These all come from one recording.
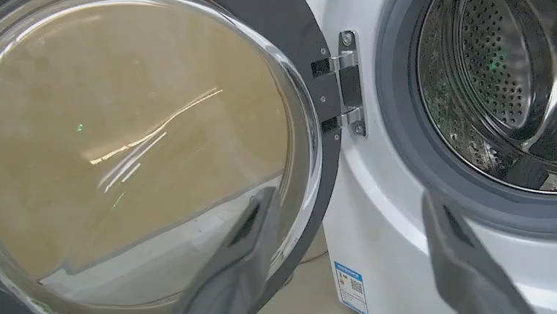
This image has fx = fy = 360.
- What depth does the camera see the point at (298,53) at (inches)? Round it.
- Around 17 inches.
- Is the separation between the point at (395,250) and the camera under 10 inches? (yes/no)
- No.
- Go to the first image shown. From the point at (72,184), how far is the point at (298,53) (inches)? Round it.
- Around 11 inches.
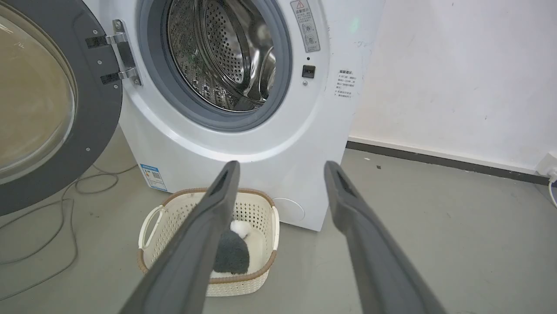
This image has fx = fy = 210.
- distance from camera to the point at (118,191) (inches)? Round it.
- Around 30 inches.
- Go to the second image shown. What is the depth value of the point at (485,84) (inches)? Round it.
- Around 29 inches.
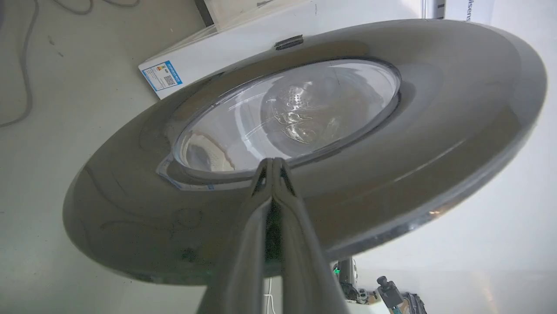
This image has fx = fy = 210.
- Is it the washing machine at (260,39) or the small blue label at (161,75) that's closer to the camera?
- The washing machine.
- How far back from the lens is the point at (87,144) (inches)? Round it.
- Around 19 inches.
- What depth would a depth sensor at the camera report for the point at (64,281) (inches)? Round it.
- Around 16 inches.
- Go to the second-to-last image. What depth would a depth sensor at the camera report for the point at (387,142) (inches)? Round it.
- Around 37 inches.
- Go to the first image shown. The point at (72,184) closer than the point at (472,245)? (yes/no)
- No.
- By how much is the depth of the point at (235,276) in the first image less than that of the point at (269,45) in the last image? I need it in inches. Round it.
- 16 inches.
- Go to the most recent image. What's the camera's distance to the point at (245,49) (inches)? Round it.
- Around 20 inches.
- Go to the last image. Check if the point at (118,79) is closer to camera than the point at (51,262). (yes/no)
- No.
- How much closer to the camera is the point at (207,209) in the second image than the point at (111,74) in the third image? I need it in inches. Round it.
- 18 inches.
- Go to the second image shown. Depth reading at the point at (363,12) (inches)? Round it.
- Around 12 inches.
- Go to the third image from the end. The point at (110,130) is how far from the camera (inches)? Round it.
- Around 15 inches.
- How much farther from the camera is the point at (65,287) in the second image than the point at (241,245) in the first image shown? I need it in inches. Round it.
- 16 inches.
